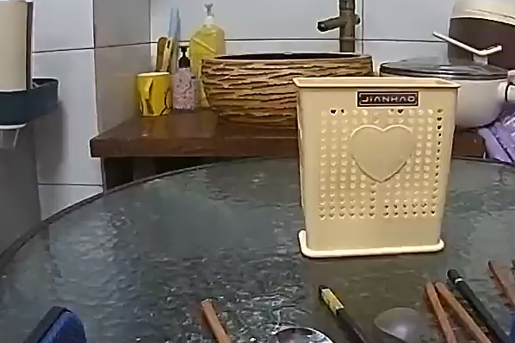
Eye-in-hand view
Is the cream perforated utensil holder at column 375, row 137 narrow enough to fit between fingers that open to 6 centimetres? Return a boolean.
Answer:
false
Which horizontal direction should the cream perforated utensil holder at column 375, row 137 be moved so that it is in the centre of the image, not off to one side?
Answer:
left
